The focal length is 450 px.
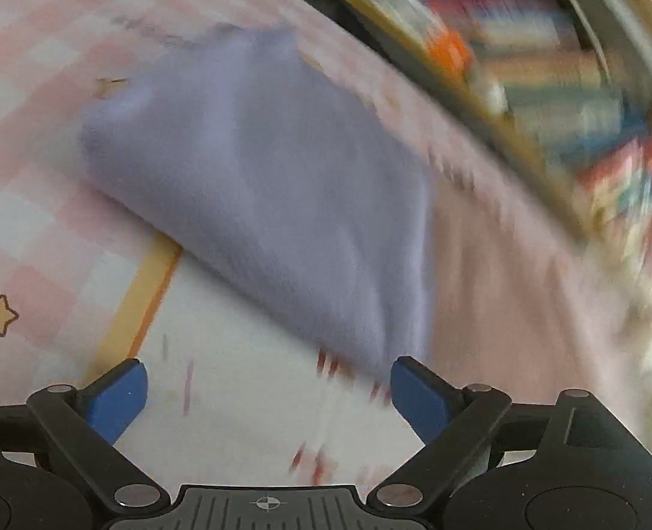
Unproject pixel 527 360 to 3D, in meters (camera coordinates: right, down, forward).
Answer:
(0.162, 0.075, 0.326)

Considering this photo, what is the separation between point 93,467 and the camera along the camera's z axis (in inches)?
2.44

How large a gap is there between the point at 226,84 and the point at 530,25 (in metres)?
0.502

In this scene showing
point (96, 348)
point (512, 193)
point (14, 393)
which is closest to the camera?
point (14, 393)

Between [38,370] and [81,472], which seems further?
[38,370]

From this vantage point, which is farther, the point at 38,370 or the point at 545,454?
the point at 38,370

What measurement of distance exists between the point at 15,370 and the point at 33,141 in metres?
0.105

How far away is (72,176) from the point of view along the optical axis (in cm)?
16.9

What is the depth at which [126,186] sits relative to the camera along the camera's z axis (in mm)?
161

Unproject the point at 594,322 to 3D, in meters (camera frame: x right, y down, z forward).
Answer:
(0.377, 0.080, 0.540)

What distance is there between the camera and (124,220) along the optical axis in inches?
6.95

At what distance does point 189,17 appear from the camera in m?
0.293

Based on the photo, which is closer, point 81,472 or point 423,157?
point 81,472

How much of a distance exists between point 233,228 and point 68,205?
7.1 centimetres

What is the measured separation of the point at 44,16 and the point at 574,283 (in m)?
0.646

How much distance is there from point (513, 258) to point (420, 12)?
31.5 centimetres

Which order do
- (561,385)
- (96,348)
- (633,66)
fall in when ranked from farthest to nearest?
(633,66) → (561,385) → (96,348)

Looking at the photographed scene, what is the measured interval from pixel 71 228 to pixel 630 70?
2.844 ft

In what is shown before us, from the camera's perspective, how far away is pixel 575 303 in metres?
0.512

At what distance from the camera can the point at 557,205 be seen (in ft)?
2.162

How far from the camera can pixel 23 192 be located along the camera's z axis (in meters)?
0.150

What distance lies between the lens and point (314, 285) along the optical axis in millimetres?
202

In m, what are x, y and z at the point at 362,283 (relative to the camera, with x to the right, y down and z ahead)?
(0.019, 0.009, 0.225)
